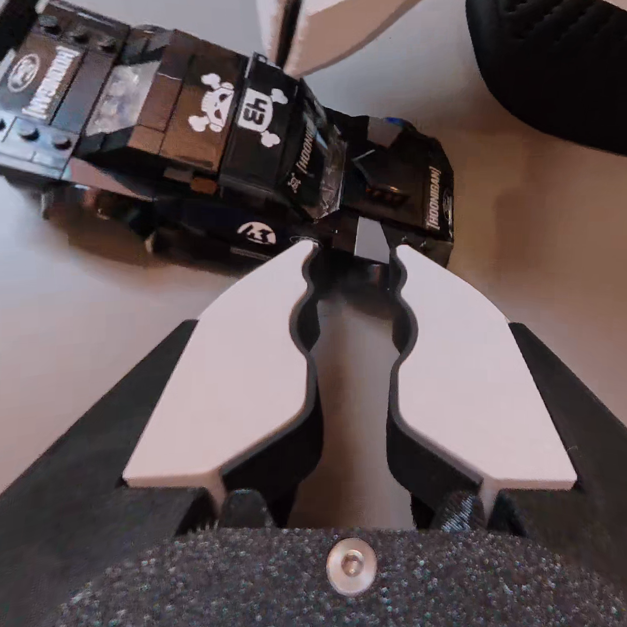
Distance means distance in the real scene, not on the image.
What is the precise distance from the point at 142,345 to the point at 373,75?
0.561 ft

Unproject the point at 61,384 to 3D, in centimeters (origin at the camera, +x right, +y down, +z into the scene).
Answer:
(-7.3, 2.0, 13.4)

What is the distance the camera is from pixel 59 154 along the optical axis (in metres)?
0.121

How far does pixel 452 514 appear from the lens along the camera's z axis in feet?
0.191

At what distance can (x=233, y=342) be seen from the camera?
9.0cm

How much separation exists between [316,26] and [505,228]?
0.458ft

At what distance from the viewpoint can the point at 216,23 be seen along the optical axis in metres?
0.187

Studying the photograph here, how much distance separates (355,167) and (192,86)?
60mm

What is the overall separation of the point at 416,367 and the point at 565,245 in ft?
0.591

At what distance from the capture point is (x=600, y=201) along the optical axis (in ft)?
0.751

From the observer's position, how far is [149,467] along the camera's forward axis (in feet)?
0.225

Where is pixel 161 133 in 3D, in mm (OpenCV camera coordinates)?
(-42, -51, 119)

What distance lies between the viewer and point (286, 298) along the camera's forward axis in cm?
10.2

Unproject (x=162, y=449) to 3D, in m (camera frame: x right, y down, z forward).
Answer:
(-0.023, 0.021, 0.071)

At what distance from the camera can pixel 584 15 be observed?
246 millimetres

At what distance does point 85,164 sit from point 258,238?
52 mm

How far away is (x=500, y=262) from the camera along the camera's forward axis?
19.4cm
